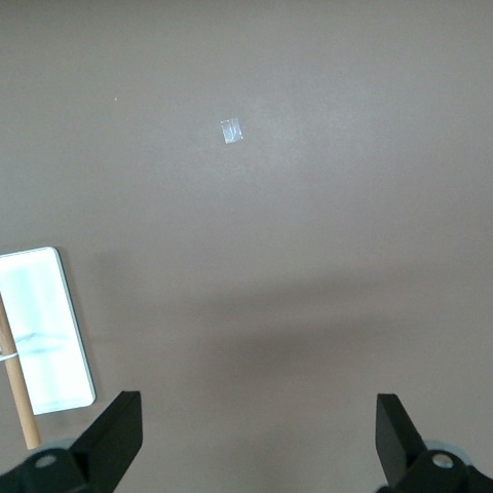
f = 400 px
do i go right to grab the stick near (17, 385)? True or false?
false

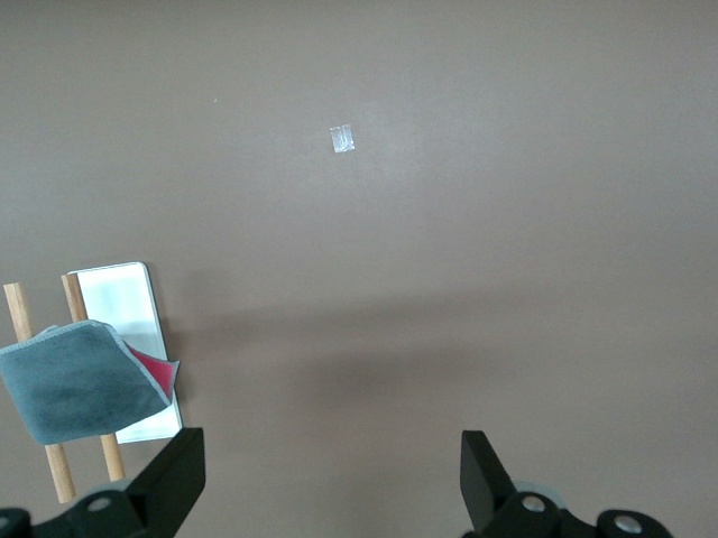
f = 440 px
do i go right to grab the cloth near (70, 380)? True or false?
false

